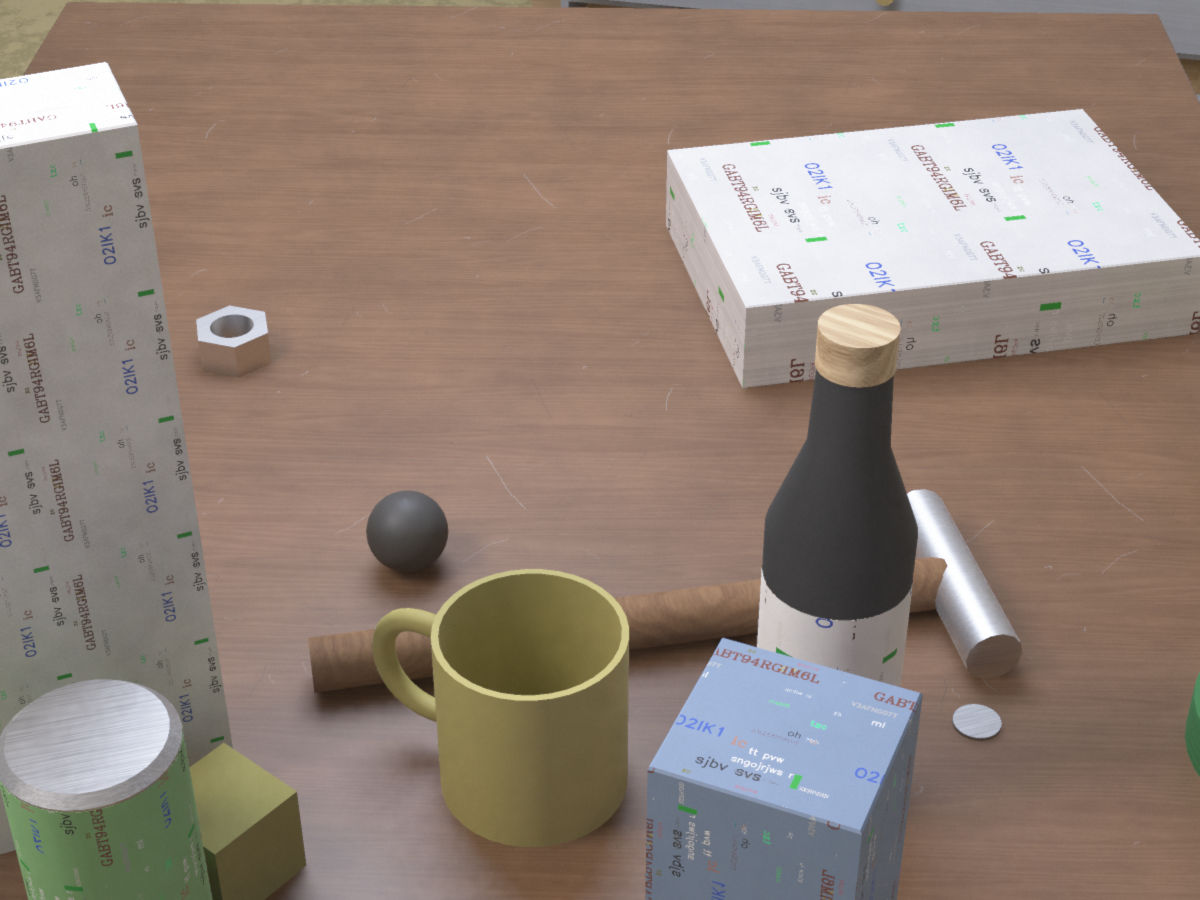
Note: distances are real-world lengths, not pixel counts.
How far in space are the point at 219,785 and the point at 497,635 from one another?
136mm

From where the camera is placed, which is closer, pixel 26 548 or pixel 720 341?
pixel 26 548

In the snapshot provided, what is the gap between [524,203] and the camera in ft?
4.177

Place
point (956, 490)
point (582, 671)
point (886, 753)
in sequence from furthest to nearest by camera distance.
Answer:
point (956, 490), point (582, 671), point (886, 753)

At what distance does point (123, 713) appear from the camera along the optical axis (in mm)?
720

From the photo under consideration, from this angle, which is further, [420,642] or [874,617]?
[420,642]

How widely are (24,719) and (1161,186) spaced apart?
2.793ft

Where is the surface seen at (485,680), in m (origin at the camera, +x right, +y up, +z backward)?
(-0.050, -0.101, -0.871)

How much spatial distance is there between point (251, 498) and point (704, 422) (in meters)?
0.245

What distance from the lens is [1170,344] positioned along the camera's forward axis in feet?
3.736

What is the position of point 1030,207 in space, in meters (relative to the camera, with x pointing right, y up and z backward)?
(0.250, 0.141, -1.159)

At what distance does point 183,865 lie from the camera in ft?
2.399

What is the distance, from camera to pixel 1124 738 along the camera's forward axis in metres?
0.881

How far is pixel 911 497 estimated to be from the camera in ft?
3.220

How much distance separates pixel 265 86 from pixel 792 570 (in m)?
0.776

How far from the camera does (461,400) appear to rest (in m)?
1.095

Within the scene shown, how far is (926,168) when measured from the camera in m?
1.197
